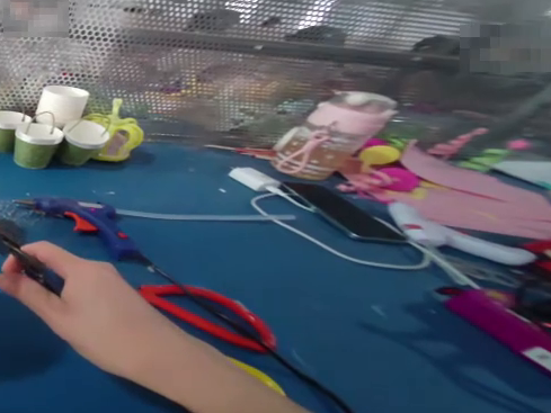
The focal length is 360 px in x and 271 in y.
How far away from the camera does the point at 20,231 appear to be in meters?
0.371

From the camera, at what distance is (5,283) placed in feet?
0.691

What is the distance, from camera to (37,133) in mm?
480

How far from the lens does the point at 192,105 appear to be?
112.6 cm

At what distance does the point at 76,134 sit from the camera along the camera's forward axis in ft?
1.733

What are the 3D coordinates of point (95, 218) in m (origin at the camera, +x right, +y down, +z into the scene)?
(-0.149, 0.031, 0.427)

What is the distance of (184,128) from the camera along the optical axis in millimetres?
948

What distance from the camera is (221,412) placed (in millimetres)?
237

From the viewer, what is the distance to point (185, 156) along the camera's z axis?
2.537 feet

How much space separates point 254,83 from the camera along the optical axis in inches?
47.65
